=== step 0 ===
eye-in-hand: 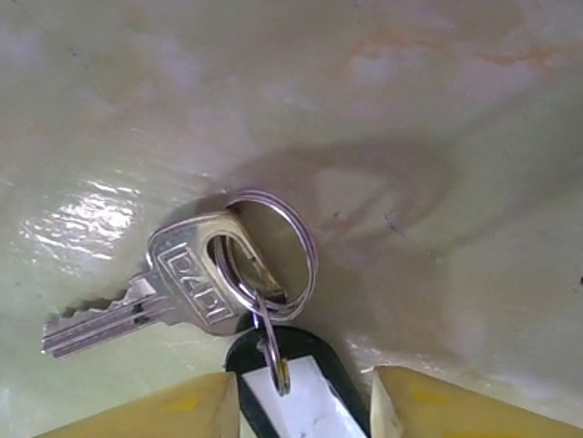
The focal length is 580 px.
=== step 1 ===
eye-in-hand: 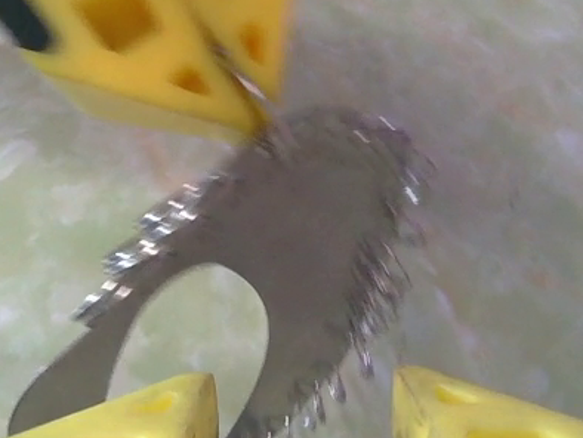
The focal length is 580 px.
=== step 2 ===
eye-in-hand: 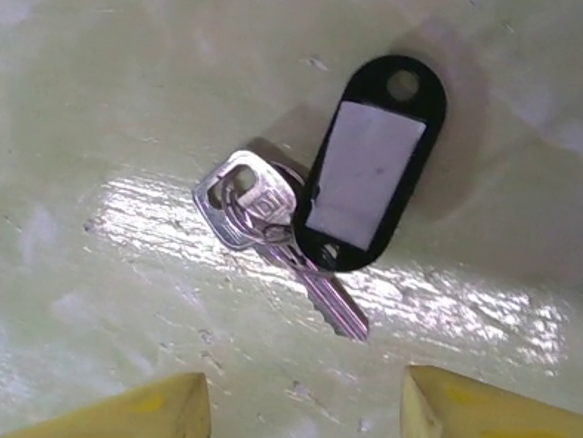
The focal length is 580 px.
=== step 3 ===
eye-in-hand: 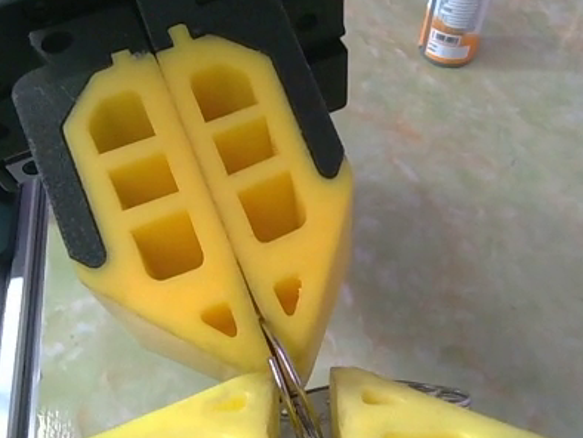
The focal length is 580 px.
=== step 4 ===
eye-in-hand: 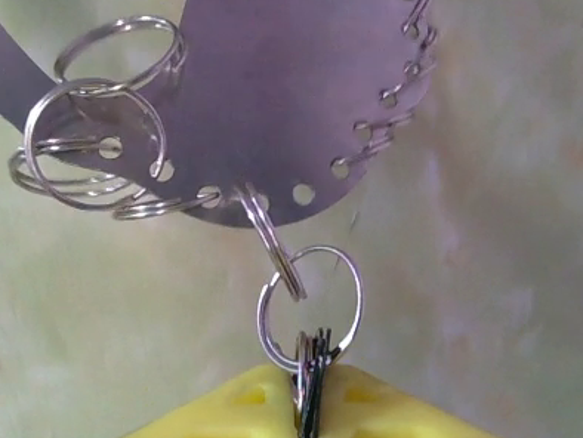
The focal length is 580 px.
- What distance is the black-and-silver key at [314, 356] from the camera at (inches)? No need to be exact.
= 4
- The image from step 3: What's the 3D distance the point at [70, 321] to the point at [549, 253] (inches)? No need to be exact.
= 13
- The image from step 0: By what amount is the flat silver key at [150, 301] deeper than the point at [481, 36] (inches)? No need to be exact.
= 1
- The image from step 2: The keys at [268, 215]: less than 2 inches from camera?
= No.
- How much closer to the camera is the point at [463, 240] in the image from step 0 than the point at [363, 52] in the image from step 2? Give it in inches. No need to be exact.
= 1
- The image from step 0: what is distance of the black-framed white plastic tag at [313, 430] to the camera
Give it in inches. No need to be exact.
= 4
